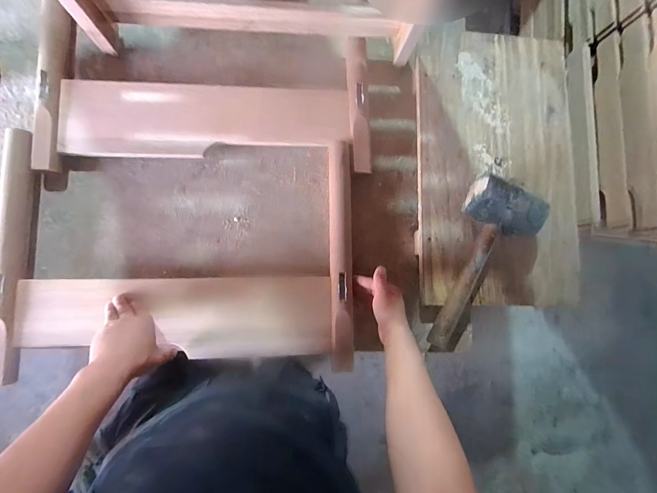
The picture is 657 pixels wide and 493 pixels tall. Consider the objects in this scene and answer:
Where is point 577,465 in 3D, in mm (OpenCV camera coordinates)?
(1082, 951, 1369)

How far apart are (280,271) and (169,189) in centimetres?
27.9

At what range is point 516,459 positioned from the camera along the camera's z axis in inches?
52.82

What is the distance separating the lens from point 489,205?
0.575m

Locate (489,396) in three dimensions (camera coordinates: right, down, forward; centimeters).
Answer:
(69.6, 64.7, 135.9)

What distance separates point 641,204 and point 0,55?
60.62 inches

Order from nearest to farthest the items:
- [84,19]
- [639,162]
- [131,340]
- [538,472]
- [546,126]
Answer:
1. [131,340]
2. [84,19]
3. [546,126]
4. [639,162]
5. [538,472]

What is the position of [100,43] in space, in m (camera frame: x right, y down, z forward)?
(-0.436, -0.388, 0.602)

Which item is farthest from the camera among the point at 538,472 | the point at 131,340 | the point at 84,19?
the point at 538,472

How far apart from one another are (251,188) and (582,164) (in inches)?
42.55

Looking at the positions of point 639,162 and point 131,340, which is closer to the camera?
point 131,340

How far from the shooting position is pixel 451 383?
54.54 inches

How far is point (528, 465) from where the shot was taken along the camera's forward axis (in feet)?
4.406

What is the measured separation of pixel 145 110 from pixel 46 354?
1.205 m

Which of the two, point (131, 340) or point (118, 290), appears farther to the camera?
point (118, 290)

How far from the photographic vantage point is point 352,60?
27.01 inches

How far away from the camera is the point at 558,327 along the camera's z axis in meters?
1.398

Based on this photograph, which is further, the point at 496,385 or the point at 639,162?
the point at 496,385

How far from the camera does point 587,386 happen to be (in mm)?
1390

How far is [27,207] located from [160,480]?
584 millimetres

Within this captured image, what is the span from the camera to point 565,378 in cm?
138.8

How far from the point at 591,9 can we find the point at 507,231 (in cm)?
102.6

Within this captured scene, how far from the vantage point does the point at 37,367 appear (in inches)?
48.44
